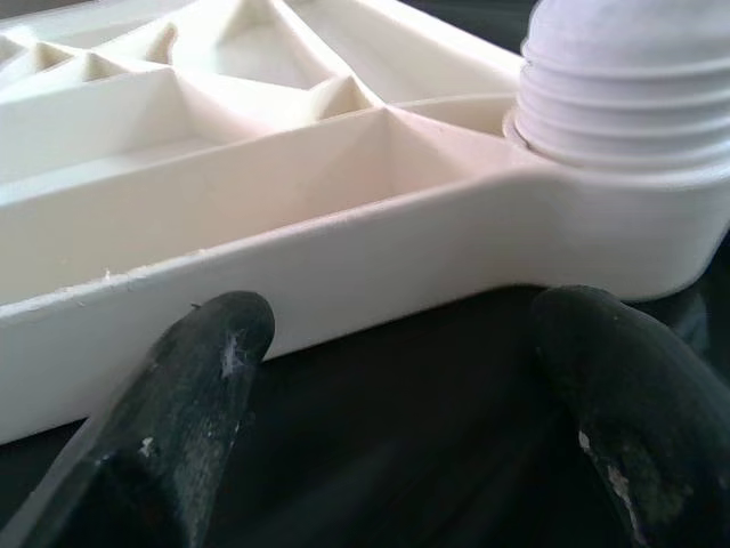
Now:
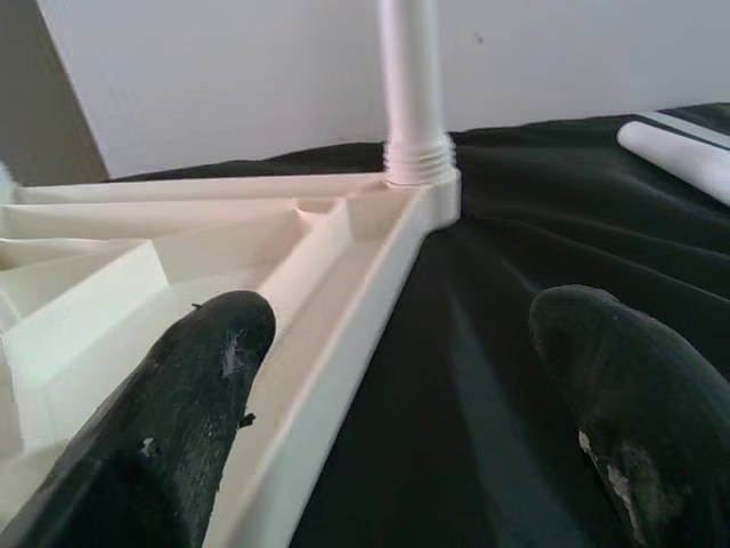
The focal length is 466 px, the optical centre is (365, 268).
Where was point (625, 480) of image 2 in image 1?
on the gripper
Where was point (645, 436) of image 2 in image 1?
on the gripper
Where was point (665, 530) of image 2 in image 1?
on the gripper
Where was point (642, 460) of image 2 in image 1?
on the gripper
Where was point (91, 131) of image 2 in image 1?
out of view
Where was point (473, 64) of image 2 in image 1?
out of view
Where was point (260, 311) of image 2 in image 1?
on the gripper
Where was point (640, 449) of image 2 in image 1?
on the gripper
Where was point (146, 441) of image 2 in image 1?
on the gripper
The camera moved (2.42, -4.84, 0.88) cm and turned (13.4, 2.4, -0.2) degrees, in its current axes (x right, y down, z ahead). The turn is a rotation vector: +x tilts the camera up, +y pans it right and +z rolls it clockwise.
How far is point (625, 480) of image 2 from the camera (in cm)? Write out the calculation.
Same point in image 1: it moves with the camera, so can't triangulate
Estimated depth ≈ 7.0 cm
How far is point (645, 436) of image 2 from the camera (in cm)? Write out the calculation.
Same point in image 1: it moves with the camera, so can't triangulate
Estimated depth ≈ 6.6 cm
